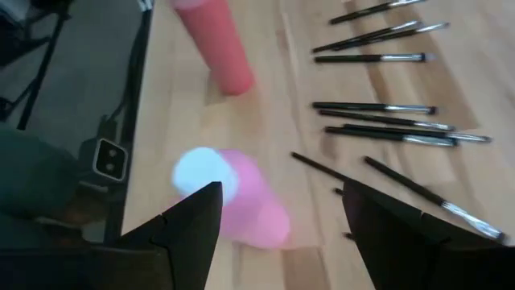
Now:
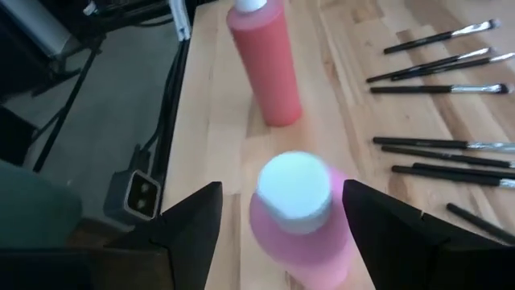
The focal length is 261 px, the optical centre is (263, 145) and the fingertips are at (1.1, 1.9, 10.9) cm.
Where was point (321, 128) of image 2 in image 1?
[270, 95]
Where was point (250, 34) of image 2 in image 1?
[193, 13]
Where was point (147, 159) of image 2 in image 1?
[114, 127]
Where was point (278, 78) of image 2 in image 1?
[225, 52]
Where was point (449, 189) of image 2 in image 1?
[368, 145]
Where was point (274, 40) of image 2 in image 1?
[216, 19]
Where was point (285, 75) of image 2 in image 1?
[231, 49]
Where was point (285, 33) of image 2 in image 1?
[226, 11]
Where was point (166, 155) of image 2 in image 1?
[132, 123]
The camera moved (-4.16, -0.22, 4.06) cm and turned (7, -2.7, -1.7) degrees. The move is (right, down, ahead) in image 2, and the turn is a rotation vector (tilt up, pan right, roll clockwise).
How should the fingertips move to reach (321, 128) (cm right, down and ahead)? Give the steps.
Same point in image 1: (270, 95)
Lens distortion: small
Without the rotation = (270, 95) rotated by (-7, 2.7, 1.7) degrees = (283, 128)
Shift in x = 283 - 321 = -38 px
Pixels from centre = 283 - 263 = 20 px
Depth = (focal length * move right - pixels from centre * move ahead) / shift = (261 * (-4.16) - 20 * 4.06) / (-38) = (-1085.76 - 81.2) / (-38) = -1166.96 / (-38) = 30.7 cm
Right of the camera = (x - centre x) * depth / focal length = (321 - 263) * 30.7 / 261 = 6.8 cm
Down from the camera = (y - centre y) * depth / focal length = (128 - 145) * 30.7 / 261 = -2.0 cm
From the fingertips = (right, down, depth) - fingertips = (6.8, -2.0, 30.7) - (1.1, 1.9, 10.9) = (5.7, -3.9, 19.8) cm
Would the fingertips close on that exact spot? no
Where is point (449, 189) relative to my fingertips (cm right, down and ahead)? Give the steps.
Same point in image 1: (368, 145)
Lens distortion: small
Without the rotation = (368, 145) rotated by (-7, 2.7, 1.7) degrees = (383, 181)
Shift in x = 383 - 449 = -66 px
Pixels from centre = 383 - 263 = 120 px
Depth = (focal length * move right - pixels from centre * move ahead) / shift = (261 * (-4.16) - 120 * 4.06) / (-66) = (-1085.76 - 487.2) / (-66) = -1572.96 / (-66) = 23.8 cm
Right of the camera ≈ 17.1 cm
Down from the camera ≈ 4.1 cm
From the fingertips = (right, down, depth) - fingertips = (17.1, 4.1, 23.8) - (1.1, 1.9, 10.9) = (16.0, 2.2, 12.9) cm
Would the fingertips close on that exact spot? no
